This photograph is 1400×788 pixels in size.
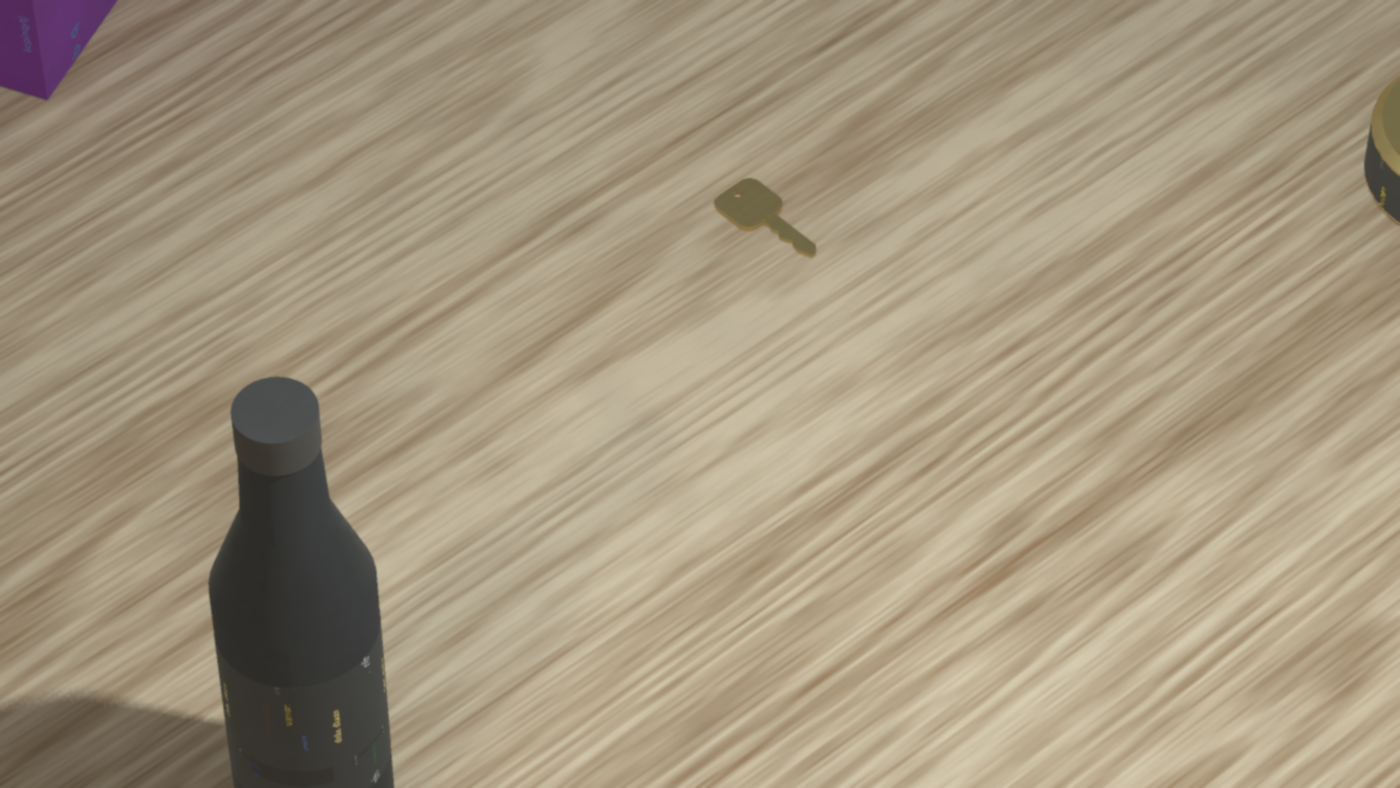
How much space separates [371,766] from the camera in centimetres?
161.3

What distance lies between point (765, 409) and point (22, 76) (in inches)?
14.47

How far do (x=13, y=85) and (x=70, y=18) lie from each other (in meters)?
0.039

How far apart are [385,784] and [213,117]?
1.281ft

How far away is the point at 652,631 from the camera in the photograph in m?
1.720

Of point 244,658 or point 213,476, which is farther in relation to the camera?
point 213,476

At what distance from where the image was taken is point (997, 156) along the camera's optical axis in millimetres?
1891

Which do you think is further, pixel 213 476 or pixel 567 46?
pixel 567 46

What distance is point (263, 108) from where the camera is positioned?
1.908m

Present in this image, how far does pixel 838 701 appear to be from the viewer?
1698 mm

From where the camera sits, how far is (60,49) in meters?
1.907

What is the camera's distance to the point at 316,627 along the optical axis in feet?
5.045

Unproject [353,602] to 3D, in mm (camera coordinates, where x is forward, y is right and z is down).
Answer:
(1544, -122, 73)

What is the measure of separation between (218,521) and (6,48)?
266 mm

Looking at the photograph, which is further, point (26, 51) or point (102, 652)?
point (26, 51)

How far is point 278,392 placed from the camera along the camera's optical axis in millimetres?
1494

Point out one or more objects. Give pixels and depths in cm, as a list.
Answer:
- key (760, 213): 186.4 cm

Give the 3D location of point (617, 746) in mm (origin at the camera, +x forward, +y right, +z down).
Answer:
(1683, -32, 135)
